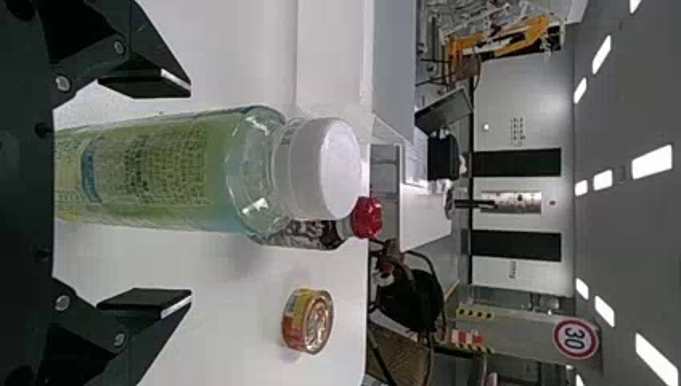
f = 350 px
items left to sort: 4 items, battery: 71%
Say whether the surface at (x=338, y=103) is located less than 1 metre from the camera that shot this.
Yes
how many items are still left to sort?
there are 4 items left to sort.
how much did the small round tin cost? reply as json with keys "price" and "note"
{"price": null, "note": "can't tell the price from a photo"}
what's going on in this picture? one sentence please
a sideways view from a gripper shows a couple of bottles and a small round tin on a white table, with a big indoor space with desks, chairs and ceiling lights behind.
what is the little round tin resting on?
the little round tin is on the white table.
